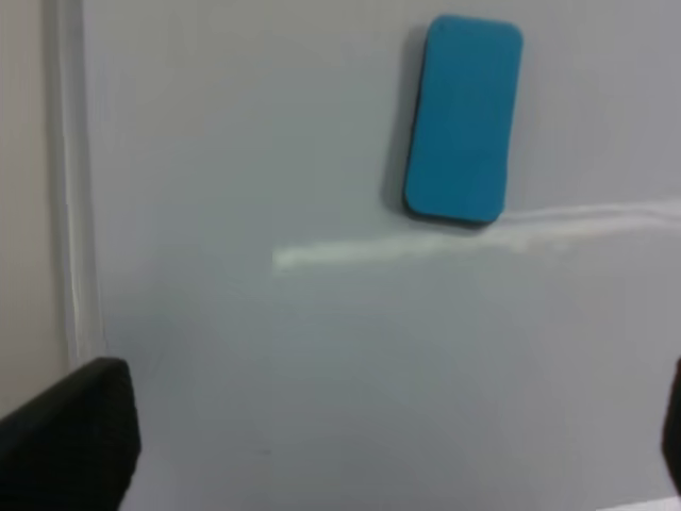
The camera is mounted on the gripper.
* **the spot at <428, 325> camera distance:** 32 centimeters.
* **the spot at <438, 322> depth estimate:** 32 centimeters.
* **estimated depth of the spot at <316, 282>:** 33 centimeters.
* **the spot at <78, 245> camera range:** 32 centimeters.
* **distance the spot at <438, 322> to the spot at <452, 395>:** 4 centimeters.
